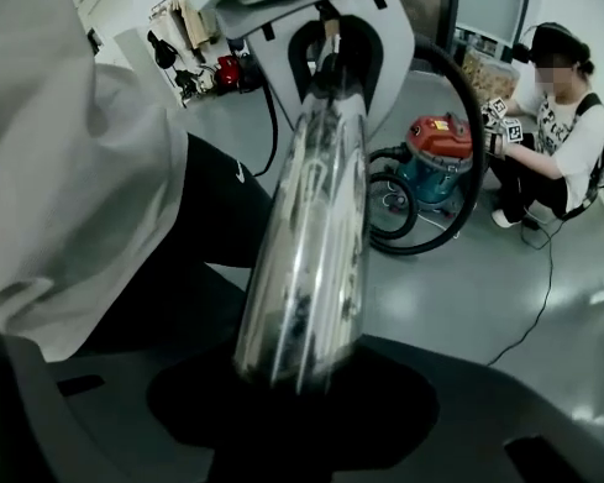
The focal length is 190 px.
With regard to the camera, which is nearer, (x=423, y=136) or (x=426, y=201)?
(x=423, y=136)

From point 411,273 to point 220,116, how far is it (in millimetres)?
2408

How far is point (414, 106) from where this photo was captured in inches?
56.98

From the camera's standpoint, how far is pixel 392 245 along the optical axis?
2.966ft

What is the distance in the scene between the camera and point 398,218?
0.963 m

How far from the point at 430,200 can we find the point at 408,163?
22.9cm

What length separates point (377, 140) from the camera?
127.2 cm

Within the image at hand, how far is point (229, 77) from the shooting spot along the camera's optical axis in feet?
6.116

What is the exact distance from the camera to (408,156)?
0.768m

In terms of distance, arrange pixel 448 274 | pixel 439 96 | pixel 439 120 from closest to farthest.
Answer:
pixel 439 120 < pixel 448 274 < pixel 439 96

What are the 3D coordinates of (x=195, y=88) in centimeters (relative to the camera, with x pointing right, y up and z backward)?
(-151.7, 224.9, -201.4)

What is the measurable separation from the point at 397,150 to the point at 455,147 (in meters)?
0.263

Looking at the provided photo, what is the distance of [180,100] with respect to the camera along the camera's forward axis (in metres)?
2.223

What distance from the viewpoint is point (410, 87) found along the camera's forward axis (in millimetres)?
1635

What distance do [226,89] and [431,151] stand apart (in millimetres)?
2799

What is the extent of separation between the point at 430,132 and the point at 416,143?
7.5cm

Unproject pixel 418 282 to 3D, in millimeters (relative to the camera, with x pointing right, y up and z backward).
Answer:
(553, -193, -807)

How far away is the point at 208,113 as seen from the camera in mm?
1961

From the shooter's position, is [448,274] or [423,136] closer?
[423,136]

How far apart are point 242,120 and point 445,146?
1828mm

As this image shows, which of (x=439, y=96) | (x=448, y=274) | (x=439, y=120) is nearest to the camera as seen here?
(x=439, y=120)

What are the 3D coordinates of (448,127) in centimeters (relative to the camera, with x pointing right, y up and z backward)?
(61.9, 46.9, -60.0)
